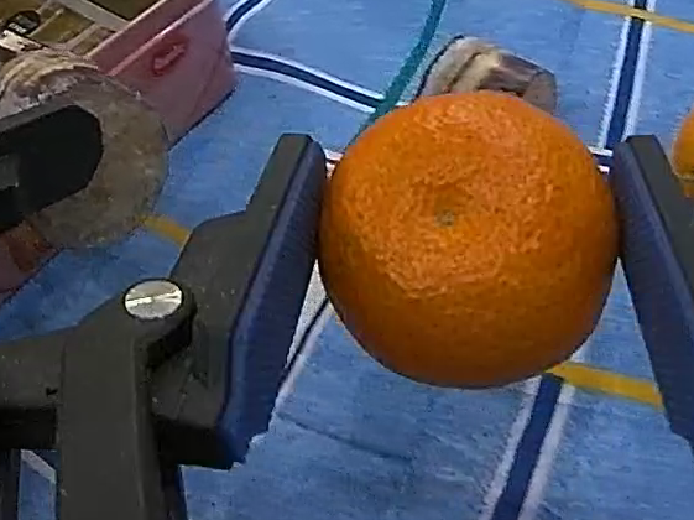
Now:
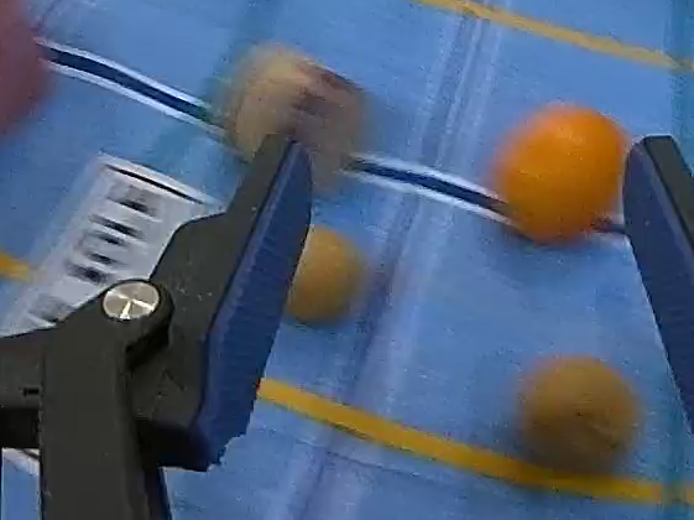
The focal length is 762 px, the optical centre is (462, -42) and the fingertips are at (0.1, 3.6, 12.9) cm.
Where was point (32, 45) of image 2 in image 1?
[223, 46]
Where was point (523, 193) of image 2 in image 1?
out of view
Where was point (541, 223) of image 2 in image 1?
out of view
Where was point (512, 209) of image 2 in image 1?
out of view
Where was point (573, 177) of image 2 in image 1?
out of view
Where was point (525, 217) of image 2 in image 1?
out of view
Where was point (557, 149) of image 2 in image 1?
out of view
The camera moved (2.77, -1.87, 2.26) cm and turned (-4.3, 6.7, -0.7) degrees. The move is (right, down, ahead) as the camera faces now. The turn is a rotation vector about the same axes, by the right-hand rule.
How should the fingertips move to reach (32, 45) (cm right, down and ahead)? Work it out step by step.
Match in image 1: (223, 46)
Lens distortion: too large to triangulate
Depth by eye ~ 21.9 cm
Right of the camera ~ -14.0 cm
Down from the camera ~ 2.8 cm
From the fingertips = (right, down, depth) - fingertips = (-14.0, 2.8, 21.9) - (0.1, 3.6, 12.9) = (-14.1, -0.8, 9.0) cm
Between the fingers? no
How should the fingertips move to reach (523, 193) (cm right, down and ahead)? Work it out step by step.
Match in image 1: out of view, so can't triangulate
Depth by eye ~ 19.4 cm
Right of the camera ~ 1.6 cm
Down from the camera ~ 6.2 cm
From the fingertips = (right, down, depth) - fingertips = (1.6, 6.2, 19.4) - (0.1, 3.6, 12.9) = (1.5, 2.6, 6.5) cm
Between the fingers? no
